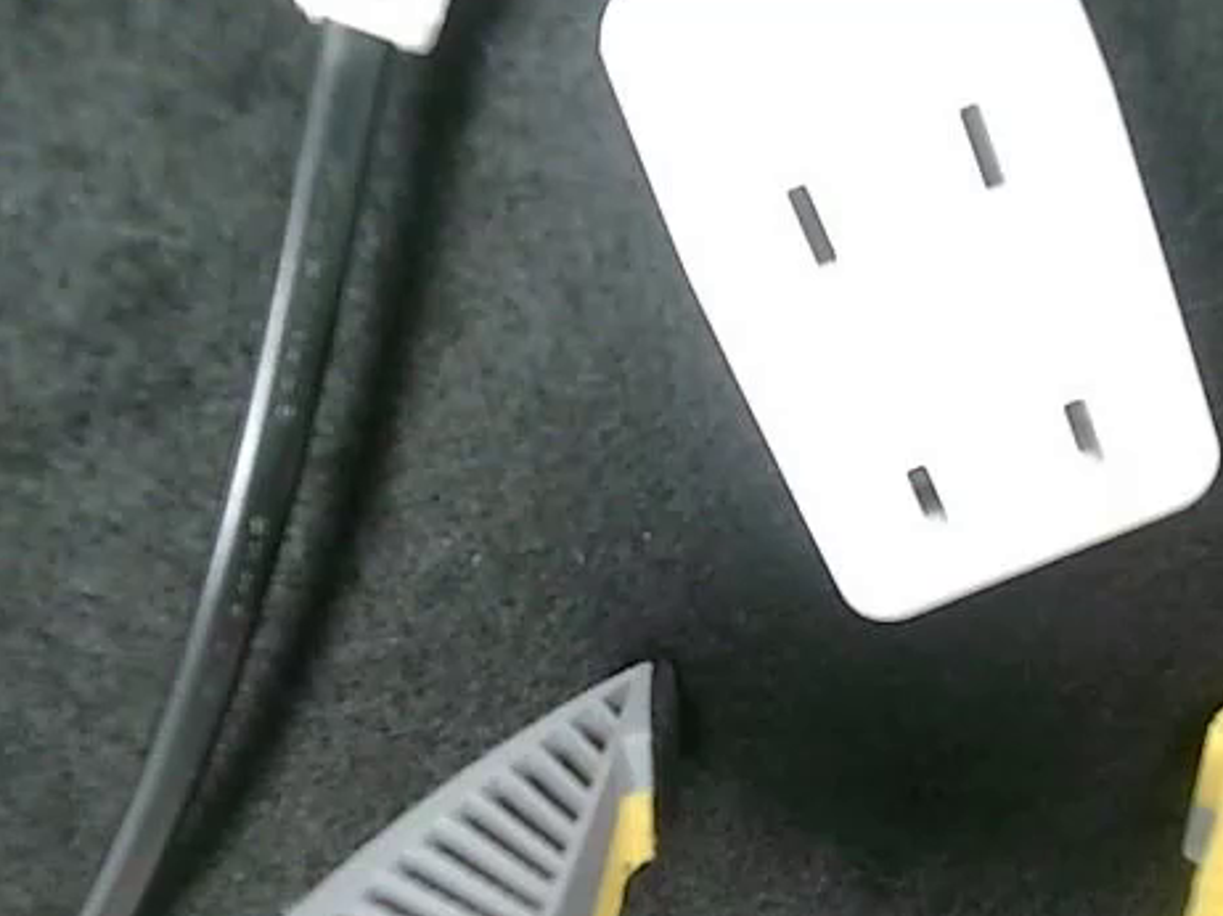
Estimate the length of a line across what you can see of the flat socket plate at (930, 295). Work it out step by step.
True size ~ 3.0 cm
Opposite edges: (696, 296), (1124, 125)
Size in the image = sqrt((1124 - 696)**2 + (296 - 125)**2) = 461 px
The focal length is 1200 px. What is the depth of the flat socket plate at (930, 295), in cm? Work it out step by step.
Distance from the camera = focal length * true size / size in the image = 1200 * 3.0 / 461 = 7.8 cm
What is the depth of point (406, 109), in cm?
9.6
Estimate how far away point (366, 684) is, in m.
0.12
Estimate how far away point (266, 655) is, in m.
0.11
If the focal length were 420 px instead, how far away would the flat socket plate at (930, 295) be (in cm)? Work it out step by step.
Distance from the camera = focal length * true size / size in the image = 420 * 3.0 / 461 = 2.7 cm
